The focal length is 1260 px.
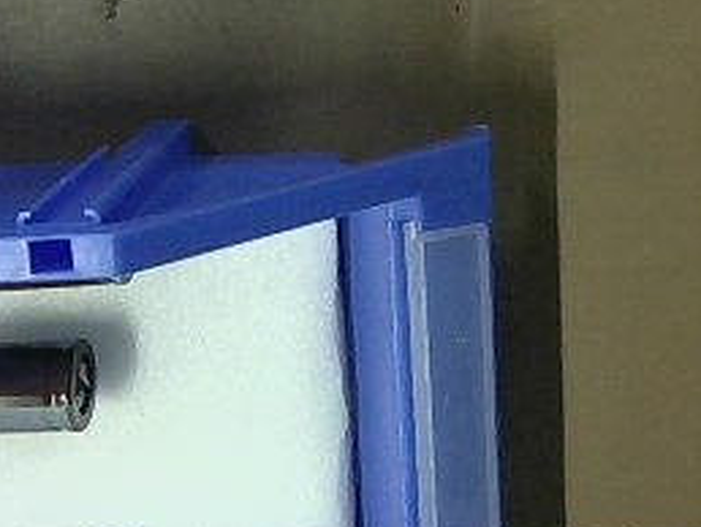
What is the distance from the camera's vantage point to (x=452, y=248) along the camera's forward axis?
1.261 feet

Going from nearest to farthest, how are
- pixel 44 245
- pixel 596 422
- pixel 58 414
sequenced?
pixel 44 245 < pixel 58 414 < pixel 596 422

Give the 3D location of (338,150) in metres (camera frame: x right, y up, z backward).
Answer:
(-0.004, 0.040, -0.441)

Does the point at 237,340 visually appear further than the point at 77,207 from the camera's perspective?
Yes

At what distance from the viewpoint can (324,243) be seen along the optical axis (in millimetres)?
421

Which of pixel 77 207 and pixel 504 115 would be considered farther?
pixel 504 115

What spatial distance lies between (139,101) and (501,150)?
12.7 centimetres

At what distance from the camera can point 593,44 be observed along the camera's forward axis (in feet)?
1.385

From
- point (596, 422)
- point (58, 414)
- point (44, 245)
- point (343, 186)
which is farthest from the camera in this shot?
point (596, 422)

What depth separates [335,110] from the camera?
1.432 ft

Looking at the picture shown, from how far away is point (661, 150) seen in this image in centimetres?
43.2

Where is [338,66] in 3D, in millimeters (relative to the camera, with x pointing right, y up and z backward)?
(-4, 68, -431)

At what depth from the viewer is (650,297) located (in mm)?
449

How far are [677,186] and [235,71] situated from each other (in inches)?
6.30

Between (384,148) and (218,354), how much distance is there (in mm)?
90

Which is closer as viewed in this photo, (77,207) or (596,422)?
(77,207)

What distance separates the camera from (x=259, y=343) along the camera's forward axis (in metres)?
0.432

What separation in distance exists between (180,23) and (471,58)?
10.1 centimetres

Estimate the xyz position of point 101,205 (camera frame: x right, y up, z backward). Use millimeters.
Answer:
(-64, 15, -328)

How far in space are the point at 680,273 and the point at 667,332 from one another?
0.075ft

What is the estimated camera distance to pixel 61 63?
1.439 ft

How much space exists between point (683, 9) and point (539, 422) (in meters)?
0.159

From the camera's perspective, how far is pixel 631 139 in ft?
1.416
